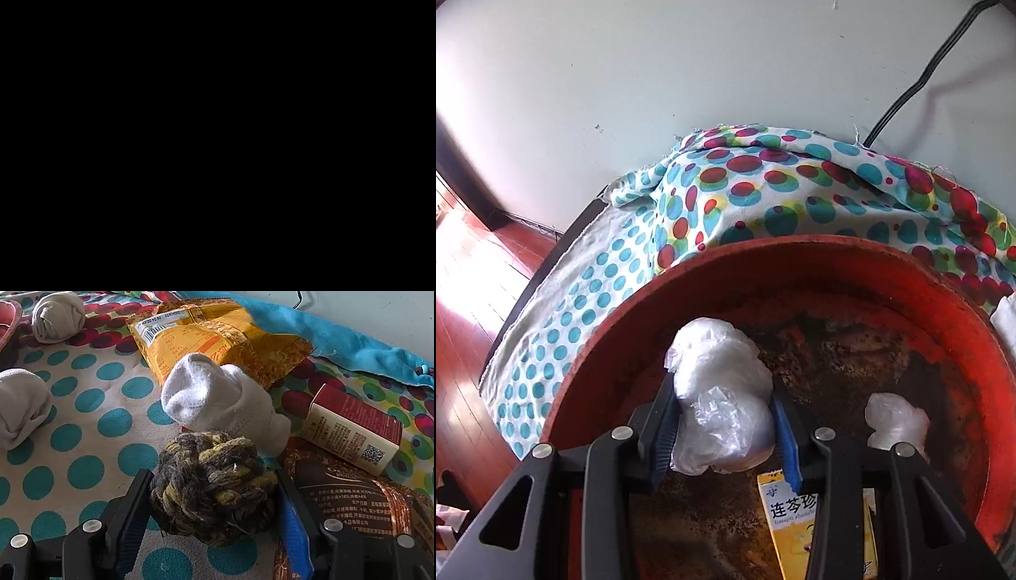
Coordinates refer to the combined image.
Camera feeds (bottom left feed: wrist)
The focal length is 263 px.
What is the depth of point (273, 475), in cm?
10.3
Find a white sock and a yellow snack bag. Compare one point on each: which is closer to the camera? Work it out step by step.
White sock: at (217, 401), depth: about 11.6 cm
Yellow snack bag: at (213, 338), depth: about 16.6 cm
Compare the depths: 11.6 < 16.6
Closer: white sock
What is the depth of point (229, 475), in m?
0.09
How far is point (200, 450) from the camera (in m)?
0.10
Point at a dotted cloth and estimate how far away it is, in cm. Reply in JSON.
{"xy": [86, 473], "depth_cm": 13.5}
